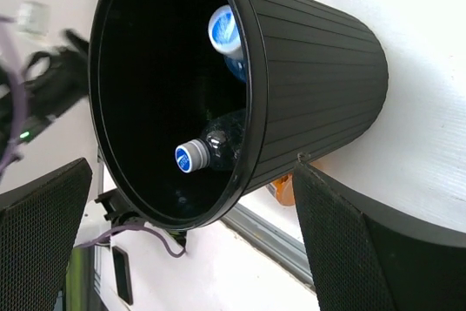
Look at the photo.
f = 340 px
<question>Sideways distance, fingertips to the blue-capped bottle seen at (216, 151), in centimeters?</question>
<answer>Right: 1.6 centimeters</answer>
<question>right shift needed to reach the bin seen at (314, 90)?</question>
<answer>Yes</answer>
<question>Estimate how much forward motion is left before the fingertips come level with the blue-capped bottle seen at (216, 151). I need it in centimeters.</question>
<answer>11.6 centimeters</answer>
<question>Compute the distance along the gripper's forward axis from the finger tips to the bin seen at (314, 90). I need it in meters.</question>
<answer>0.108 meters</answer>
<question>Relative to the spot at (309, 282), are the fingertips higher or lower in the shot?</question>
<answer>Higher</answer>
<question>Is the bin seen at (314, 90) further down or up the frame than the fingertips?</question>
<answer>Up</answer>
